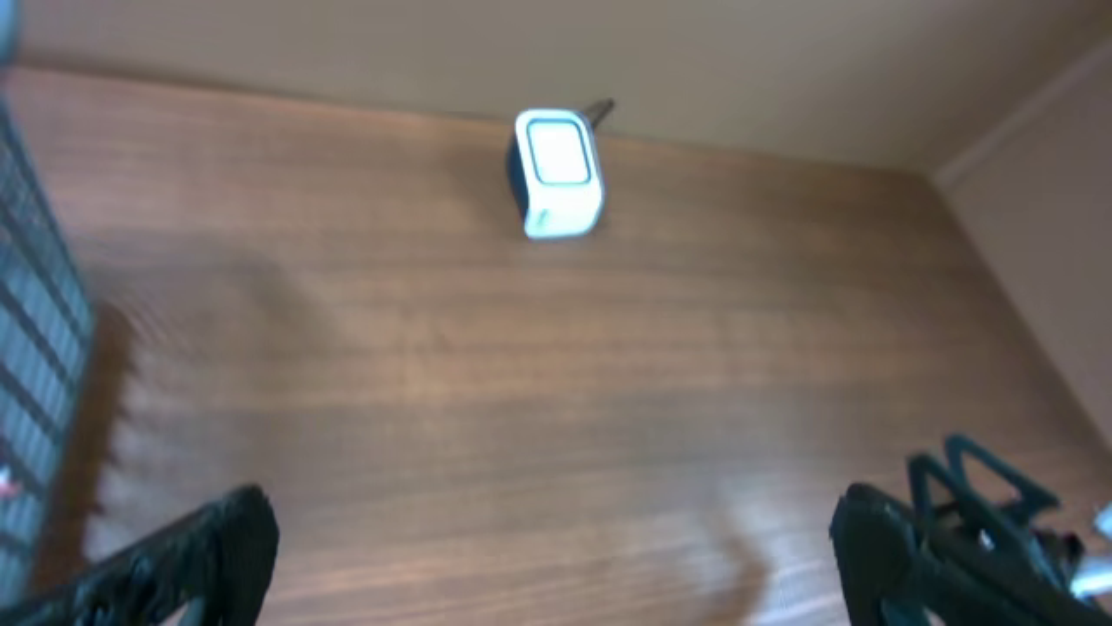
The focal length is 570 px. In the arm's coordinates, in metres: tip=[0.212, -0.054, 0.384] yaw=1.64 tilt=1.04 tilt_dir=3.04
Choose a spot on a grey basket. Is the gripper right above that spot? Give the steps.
Grey basket: pixel (44, 301)
Spot straight below the gripper: (397, 625)
Gap right in the picture ≈ -0.250 m
Gap up in the picture ≈ 0.165 m
Picture right, in the arm's axes = (cos(yaw), sin(yaw)) = (cos(1.64), sin(1.64)) = (-0.069, 0.998)
Picture up, in the arm's axes = (-sin(yaw), cos(yaw)) = (-0.998, -0.069)
Move = gap right · picture right + gap up · picture up = -0.250 · (-0.069, 0.998) + 0.165 · (-0.998, -0.069) = (-0.147, -0.261) m
Target = tip + move = (0.212, -0.054) + (-0.147, -0.261) = (0.065, -0.315) m
Distance to move = √((-0.147)² + (-0.261)²) = 0.300 m
Lined up (within 0.02 m)? 0.300 ≥ 0.02, so no
